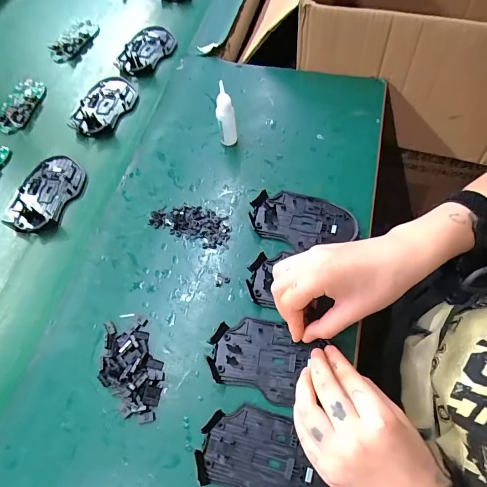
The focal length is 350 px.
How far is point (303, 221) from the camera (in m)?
0.384
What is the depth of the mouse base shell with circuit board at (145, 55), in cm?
53.0
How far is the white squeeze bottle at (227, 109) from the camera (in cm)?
41.2
